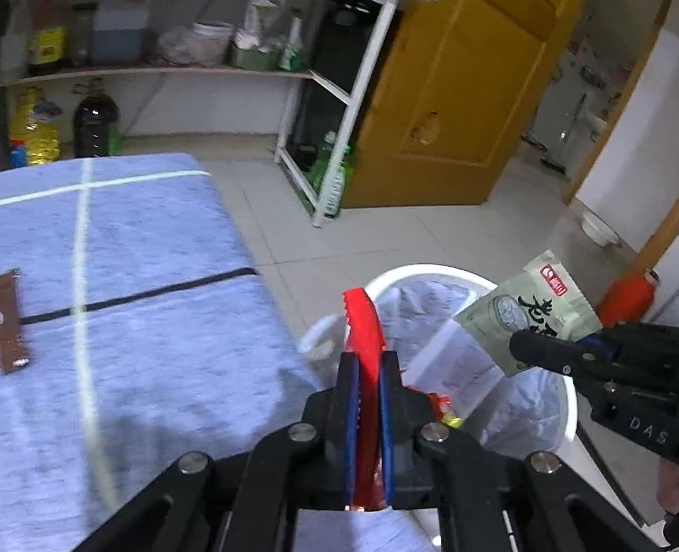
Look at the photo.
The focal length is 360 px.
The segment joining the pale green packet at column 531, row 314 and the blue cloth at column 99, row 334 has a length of 10in.
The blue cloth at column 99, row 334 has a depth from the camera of 7in.
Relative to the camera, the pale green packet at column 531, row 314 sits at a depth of 7in.
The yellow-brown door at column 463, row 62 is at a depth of 37in.
